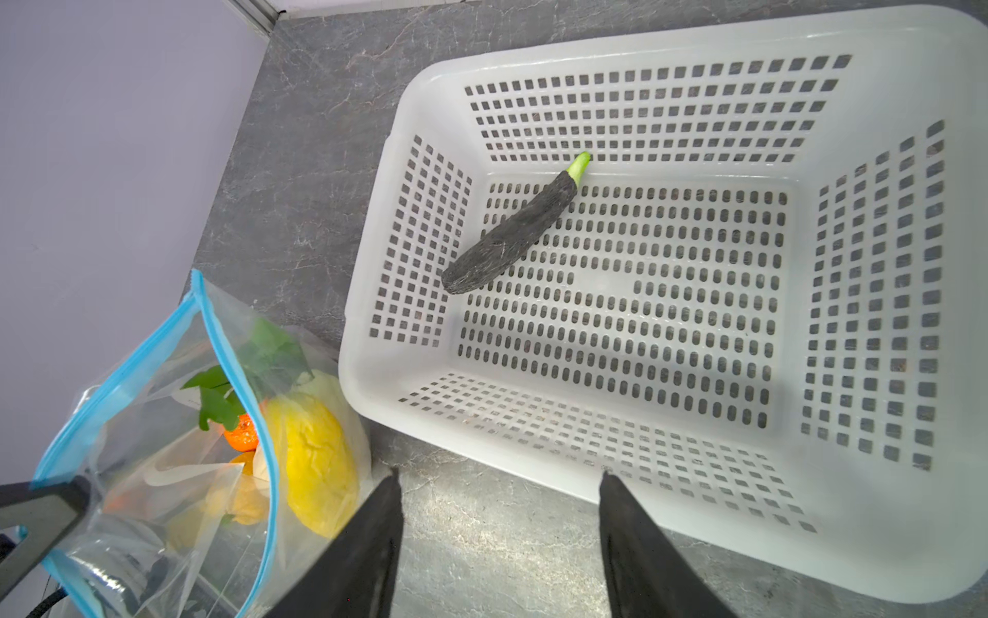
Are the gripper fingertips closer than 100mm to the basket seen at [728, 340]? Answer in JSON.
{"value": false}
